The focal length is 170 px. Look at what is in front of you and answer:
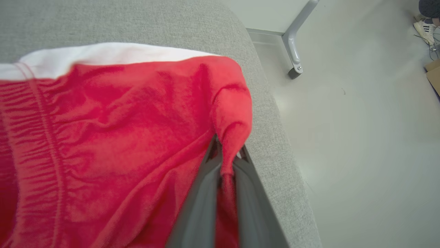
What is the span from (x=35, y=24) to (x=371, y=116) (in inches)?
50.79

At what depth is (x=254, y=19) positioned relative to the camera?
0.66m

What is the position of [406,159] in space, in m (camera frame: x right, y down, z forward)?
(1.065, 0.208, 0.897)

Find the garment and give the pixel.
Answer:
[103, 137]

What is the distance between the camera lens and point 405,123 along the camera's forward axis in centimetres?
102.4

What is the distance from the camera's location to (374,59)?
123.3 cm

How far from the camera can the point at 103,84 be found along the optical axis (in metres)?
0.14

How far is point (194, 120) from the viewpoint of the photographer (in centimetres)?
14.2

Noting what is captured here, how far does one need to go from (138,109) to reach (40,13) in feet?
0.50

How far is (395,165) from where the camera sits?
2.707 ft

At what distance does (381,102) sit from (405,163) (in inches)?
15.22

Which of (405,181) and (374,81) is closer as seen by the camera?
(405,181)

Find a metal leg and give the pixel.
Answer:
[291,42]

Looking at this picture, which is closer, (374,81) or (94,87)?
(94,87)

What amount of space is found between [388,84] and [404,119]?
28.3cm

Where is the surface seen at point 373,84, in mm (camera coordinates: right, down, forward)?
(1016, -256, 1070)

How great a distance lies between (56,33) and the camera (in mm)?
153

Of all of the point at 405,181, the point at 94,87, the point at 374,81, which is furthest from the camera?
the point at 374,81

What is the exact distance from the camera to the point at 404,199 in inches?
27.39
